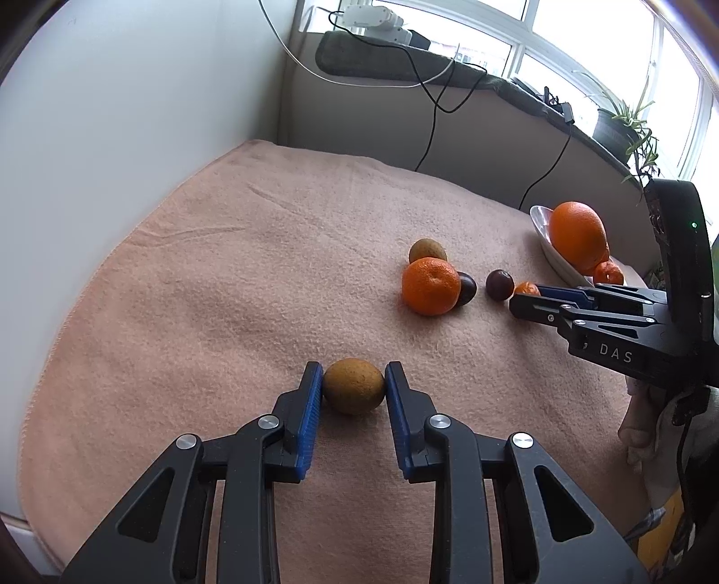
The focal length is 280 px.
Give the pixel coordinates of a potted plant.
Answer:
(625, 121)

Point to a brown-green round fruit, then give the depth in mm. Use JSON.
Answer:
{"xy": [354, 385], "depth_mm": 106}

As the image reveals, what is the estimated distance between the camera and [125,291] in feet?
0.427

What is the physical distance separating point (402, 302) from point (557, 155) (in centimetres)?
52.2

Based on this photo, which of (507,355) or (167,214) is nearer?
(507,355)

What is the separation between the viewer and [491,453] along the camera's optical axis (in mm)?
65

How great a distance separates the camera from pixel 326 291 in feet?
0.549

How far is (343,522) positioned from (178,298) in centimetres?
14.4

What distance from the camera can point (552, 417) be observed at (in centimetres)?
13.0

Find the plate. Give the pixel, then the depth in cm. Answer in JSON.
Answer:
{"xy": [546, 238], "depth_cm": 24.0}

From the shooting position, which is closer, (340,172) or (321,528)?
(321,528)

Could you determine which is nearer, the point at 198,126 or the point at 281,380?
the point at 281,380

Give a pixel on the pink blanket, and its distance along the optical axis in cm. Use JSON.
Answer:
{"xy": [270, 270], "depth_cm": 17.2}

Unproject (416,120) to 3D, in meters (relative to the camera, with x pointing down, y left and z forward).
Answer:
(-0.307, -0.107, 0.396)

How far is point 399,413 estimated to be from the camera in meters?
0.084

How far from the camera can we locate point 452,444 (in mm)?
66

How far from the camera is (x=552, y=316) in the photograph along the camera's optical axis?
0.147m

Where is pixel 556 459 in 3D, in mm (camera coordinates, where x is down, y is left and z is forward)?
(95, -119, 110)

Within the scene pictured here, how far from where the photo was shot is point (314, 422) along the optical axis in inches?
3.60

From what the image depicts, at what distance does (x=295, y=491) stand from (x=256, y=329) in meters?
0.083

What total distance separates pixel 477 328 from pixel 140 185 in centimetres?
27.1
